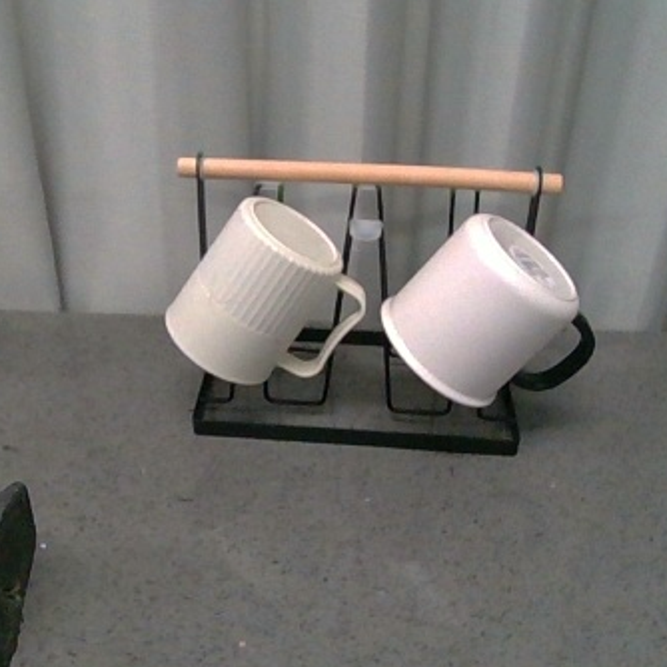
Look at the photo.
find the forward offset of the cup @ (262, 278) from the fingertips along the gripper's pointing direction Around 0.347 m
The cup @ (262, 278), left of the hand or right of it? Left
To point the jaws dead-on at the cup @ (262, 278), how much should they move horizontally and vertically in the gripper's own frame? 0.019 m to the left / 0.142 m down
